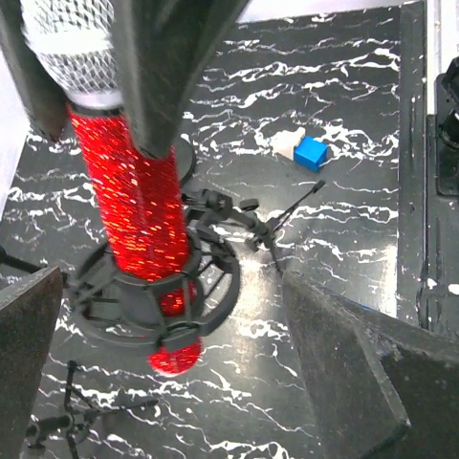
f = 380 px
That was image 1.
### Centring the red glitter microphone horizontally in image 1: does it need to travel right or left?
right

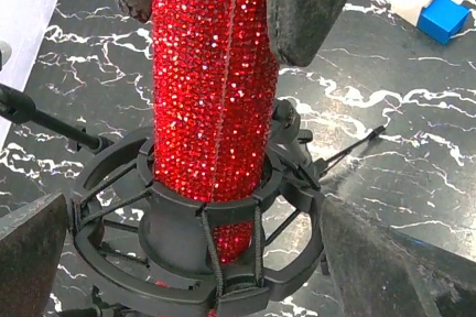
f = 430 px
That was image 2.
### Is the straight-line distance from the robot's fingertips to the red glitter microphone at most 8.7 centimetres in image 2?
Yes.

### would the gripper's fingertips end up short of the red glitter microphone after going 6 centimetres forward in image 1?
No.

